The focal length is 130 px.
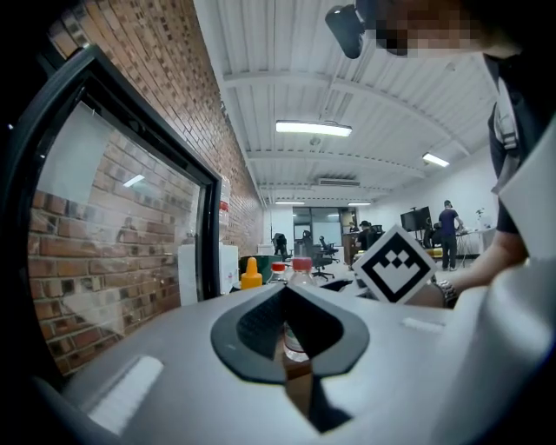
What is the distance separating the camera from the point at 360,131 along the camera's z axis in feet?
6.878

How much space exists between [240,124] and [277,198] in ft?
8.650

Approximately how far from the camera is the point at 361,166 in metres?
3.182

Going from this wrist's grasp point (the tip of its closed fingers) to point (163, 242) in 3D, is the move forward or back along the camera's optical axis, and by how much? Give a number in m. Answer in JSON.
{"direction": "forward", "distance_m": 0.077}

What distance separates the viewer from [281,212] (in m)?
4.244

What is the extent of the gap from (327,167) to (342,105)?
1837mm

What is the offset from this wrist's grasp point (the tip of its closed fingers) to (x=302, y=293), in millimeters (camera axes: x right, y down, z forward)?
(7, 0, -23)

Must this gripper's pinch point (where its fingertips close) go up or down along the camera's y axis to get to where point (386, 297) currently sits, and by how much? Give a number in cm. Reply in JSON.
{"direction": "down", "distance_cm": 1.9}

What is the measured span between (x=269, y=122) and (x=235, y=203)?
1.564 meters

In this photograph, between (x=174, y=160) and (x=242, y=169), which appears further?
(x=242, y=169)

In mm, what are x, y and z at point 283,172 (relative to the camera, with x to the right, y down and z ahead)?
(65, -1351, 3625)

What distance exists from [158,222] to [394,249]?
32.7cm

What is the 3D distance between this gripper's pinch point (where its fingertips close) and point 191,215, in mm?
264

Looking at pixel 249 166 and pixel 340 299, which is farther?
pixel 249 166

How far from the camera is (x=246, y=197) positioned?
101.41 inches

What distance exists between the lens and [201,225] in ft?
0.926

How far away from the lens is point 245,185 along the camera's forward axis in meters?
2.510

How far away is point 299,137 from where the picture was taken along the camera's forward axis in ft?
7.920

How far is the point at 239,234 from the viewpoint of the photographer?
2.069 meters

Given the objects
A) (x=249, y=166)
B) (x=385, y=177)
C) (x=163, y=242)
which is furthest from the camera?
(x=385, y=177)

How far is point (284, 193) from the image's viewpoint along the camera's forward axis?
4.246 metres

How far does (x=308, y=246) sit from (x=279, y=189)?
203.5cm

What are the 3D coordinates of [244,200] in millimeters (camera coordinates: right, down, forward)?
(-701, -374, 2444)

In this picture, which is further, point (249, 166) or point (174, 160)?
point (249, 166)

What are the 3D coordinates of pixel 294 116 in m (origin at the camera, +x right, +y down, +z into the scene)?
(0.229, -1.757, 1.884)

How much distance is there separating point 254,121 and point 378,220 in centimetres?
503.5

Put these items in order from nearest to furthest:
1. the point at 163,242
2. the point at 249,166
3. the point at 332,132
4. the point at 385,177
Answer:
the point at 163,242 → the point at 332,132 → the point at 249,166 → the point at 385,177
